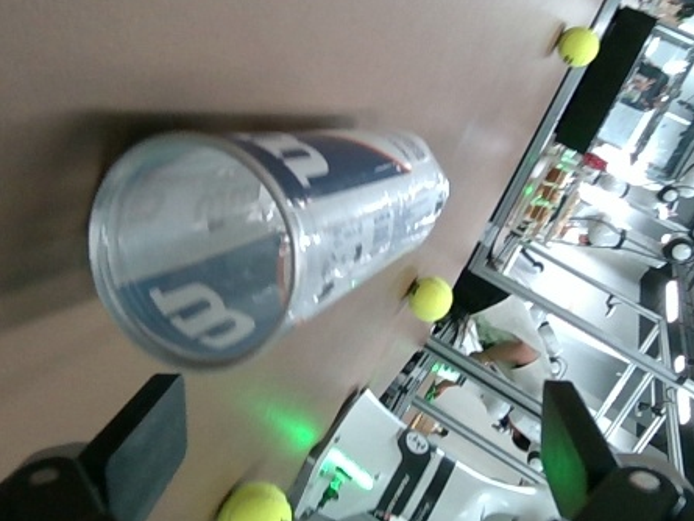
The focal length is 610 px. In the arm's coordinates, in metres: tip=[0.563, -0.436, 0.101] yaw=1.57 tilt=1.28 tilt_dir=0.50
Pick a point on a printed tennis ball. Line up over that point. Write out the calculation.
Printed tennis ball: pixel (253, 517)
Going straight down, the gripper lands at: (73, 223)
Gap right in the image ≈ -0.095 m, ignoring height (the point only appears right of the landing spot because of the viewpoint)
Gap up in the image ≈ -0.427 m
Image right, in the arm's axes = (cos(yaw), sin(yaw)) = (cos(1.57), sin(1.57)) = (0.001, 1.000)
Image up, in the arm's axes = (-sin(yaw), cos(yaw)) = (-1.000, 0.001)
Move = gap right × image right + gap up × image up = -0.095 × (0.001, 1.000) + (-0.427) × (-1.000, 0.001) = (0.427, -0.095) m
New position = tip + move = (0.563, -0.436) + (0.427, -0.095) = (0.990, -0.531) m
Length of the move = √(0.427² + (-0.095)²) = 0.437 m
Lined up before moving (within 0.02 m)? 0.437 ≥ 0.02, so no
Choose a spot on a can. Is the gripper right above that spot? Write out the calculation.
Can: pixel (226, 239)
Going straight down, the gripper lands at: (73, 223)
Gap right in the image ≈ 0.023 m
Gap up in the image ≈ -0.016 m
Image right, in the arm's axes = (cos(yaw), sin(yaw)) = (cos(1.57), sin(1.57)) = (0.001, 1.000)
Image up, in the arm's axes = (-sin(yaw), cos(yaw)) = (-1.000, 0.001)
Move = gap right × image right + gap up × image up = 0.023 × (0.001, 1.000) + (-0.016) × (-1.000, 0.001) = (0.016, 0.023) m
New position = tip + move = (0.563, -0.436) + (0.016, 0.023) = (0.579, -0.413) m
Length of the move = √(0.016² + 0.023²) = 0.028 m
Lined up (within 0.02 m)? 0.028 ≥ 0.02, so no
